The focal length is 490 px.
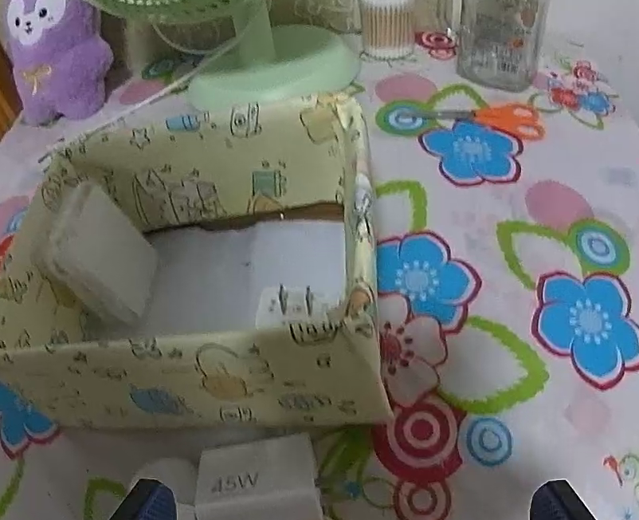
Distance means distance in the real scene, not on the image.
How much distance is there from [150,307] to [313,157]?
14.2cm

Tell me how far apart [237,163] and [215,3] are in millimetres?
156

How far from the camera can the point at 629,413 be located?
0.758 ft

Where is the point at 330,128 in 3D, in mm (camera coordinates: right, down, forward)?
(5, -77, 280)

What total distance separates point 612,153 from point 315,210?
26.7 centimetres

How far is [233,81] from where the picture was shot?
0.456 metres

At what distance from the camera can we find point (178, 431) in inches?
10.31

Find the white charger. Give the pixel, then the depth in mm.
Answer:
(260, 486), 202 mm

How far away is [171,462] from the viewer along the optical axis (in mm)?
233

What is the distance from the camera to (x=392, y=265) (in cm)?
31.6

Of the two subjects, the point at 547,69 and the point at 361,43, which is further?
the point at 361,43

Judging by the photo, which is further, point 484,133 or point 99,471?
point 484,133

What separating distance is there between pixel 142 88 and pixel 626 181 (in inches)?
20.01

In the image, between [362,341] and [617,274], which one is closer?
[362,341]

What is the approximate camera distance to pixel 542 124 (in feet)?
1.313

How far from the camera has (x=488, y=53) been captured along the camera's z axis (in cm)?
40.9

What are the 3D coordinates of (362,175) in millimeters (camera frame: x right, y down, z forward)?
(19, -39, 226)

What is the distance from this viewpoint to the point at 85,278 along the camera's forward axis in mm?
260
